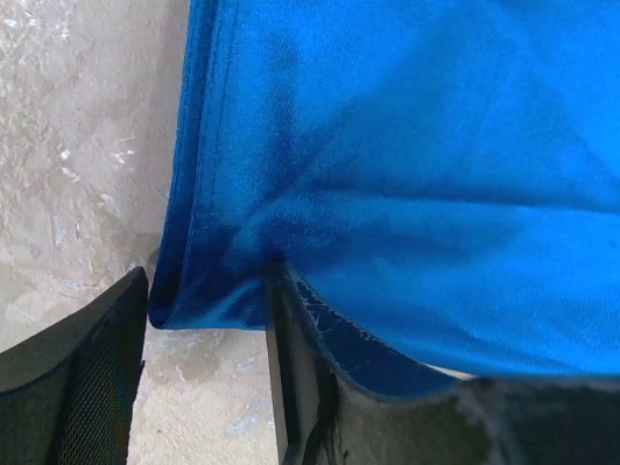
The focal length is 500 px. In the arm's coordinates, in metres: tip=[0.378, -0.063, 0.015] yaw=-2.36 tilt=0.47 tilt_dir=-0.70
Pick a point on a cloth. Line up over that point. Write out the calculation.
Cloth: at (452, 121)
Spot straight below the gripper: (213, 274)
Error right in the picture: about 0.064 m
Error up in the picture: about 0.046 m
Picture right, in the arm's axes = (cos(yaw), sin(yaw)) = (cos(-2.36), sin(-2.36)) = (-0.710, -0.704)
Picture up, in the arm's axes = (-sin(yaw), cos(yaw)) = (0.704, -0.710)
Move = error right * picture right + error up * picture up = 0.064 * (-0.710, -0.704) + 0.046 * (0.704, -0.710) = (-0.013, -0.078) m
New position = tip + move = (0.378, -0.063) + (-0.013, -0.078) = (0.365, -0.141) m
Distance to move = sqrt((-0.013)^2 + (-0.078)^2) = 0.079 m
Lined up already (within 0.02 m)? 0.079 >= 0.02, so no
